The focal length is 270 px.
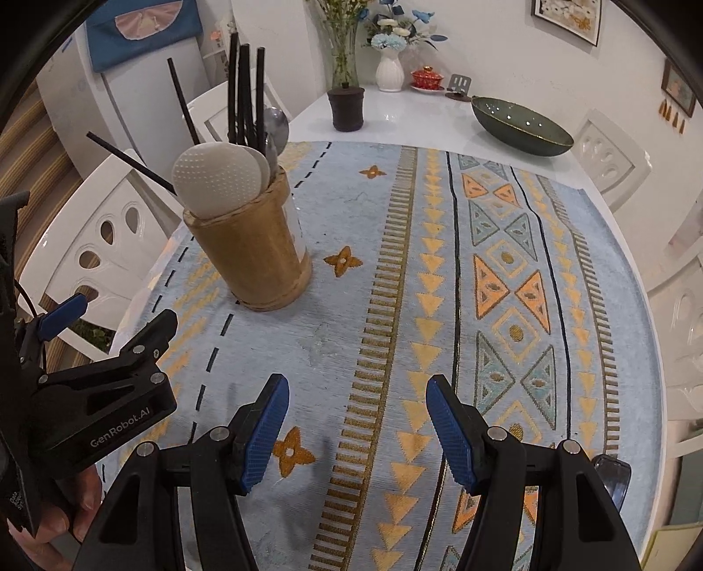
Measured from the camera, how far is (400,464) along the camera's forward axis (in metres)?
0.195

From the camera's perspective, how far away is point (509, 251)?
11.67 inches

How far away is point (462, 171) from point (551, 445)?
434 mm

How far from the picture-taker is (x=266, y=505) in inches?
7.07

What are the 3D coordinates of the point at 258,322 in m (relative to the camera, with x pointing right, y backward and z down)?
(-0.098, -0.270, 0.011)

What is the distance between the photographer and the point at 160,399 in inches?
3.68

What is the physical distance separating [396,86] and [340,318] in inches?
34.61

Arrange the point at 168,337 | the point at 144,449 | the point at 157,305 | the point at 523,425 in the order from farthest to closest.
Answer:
the point at 157,305 > the point at 523,425 > the point at 168,337 > the point at 144,449

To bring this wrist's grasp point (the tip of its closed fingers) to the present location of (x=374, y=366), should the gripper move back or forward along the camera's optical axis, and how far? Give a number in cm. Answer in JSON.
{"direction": "forward", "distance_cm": 11.1}

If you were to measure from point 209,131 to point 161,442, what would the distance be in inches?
23.33

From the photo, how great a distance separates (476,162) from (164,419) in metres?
0.622

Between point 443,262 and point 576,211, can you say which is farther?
point 576,211

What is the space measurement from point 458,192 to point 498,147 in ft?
0.870

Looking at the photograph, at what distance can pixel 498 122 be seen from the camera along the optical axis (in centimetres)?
39.9

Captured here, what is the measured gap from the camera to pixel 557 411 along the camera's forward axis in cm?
19.7

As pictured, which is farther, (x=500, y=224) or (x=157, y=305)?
(x=500, y=224)

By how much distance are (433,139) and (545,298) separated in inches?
16.21

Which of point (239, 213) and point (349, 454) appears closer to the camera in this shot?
point (239, 213)

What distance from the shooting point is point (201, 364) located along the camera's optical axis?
0.249m

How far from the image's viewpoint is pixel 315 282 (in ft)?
0.954

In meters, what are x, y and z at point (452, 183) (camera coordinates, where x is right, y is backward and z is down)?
(0.160, -0.381, -0.205)

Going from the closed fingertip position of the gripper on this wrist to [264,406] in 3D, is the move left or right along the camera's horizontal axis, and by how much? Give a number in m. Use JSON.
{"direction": "left", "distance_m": 0.035}

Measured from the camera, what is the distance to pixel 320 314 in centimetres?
27.0

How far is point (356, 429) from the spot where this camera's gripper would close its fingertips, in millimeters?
105

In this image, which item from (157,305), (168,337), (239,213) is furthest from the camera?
(157,305)

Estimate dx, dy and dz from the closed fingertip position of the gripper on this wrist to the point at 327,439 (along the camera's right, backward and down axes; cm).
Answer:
(-2.2, -8.1, 7.1)

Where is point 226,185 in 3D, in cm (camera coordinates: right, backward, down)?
(-8.3, -14.9, -8.2)
